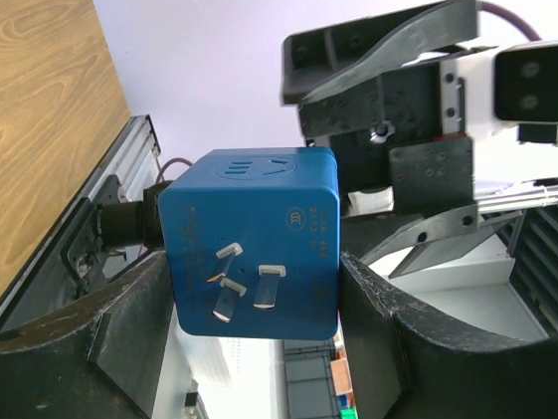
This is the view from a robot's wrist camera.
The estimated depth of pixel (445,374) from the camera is 2 in.
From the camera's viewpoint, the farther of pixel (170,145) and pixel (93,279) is pixel (170,145).
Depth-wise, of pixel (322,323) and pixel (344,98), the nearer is pixel (322,323).
